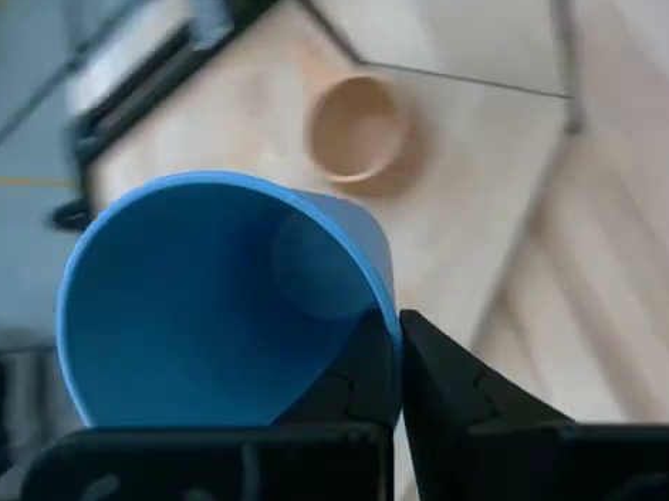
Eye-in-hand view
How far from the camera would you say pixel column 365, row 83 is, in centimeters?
About 35.5 cm.
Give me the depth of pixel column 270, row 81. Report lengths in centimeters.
About 55.9 cm.
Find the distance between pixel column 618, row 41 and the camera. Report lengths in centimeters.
About 36.0 cm.
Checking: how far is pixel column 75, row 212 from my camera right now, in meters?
About 0.690 m.
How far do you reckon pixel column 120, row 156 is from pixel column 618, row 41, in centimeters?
About 64.4 cm.
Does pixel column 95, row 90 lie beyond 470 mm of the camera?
Yes.
